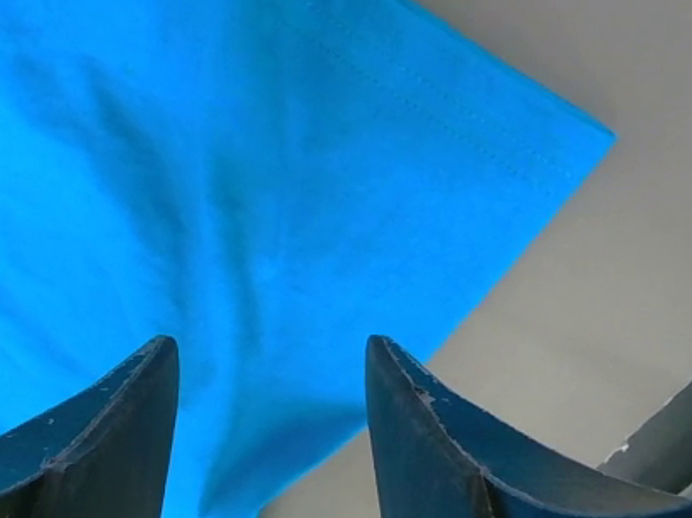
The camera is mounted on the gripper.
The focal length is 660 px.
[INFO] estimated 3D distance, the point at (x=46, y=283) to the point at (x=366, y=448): 12.2 centimeters
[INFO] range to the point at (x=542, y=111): 16.9 centimeters
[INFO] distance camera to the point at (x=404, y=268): 19.3 centimeters
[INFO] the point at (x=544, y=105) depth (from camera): 16.9 centimeters
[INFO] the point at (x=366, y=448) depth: 22.5 centimeters
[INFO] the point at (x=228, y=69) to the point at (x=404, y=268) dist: 7.4 centimeters
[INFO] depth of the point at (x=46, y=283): 21.3 centimeters
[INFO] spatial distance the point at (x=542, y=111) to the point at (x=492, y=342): 6.9 centimeters
